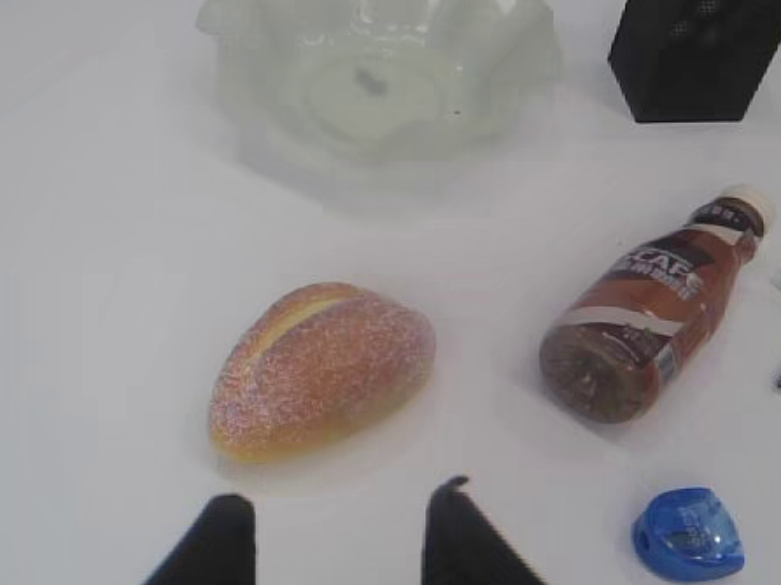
[request] How long would the whole bread be if I held it up to a ruler? A rough figure will do.
[reply] About 106 millimeters.
[request] Which is nearer in depth, the plate or the whole bread?
[reply] The whole bread.
[request] How far into the scene is the blue sharpener, counting from the camera? A rough figure will do.
[reply] About 364 millimeters.
[request] Quick one: is the coffee under 70 millimeters wide?
[reply] Yes.
[request] Give me the depth of the coffee. A rough figure will do.
[reply] About 387 millimeters.
